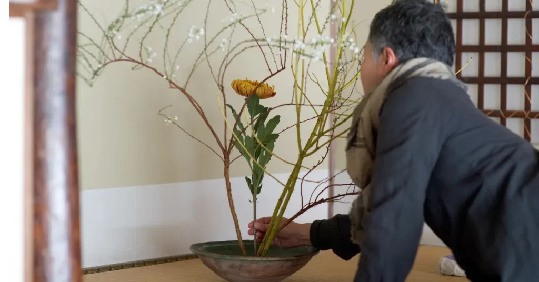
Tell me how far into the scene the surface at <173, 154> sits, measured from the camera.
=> 3.15 m
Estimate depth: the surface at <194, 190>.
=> 3.21 m
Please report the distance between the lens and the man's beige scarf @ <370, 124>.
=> 2.20 m
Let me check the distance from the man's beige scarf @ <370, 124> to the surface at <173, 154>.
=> 1.11 m
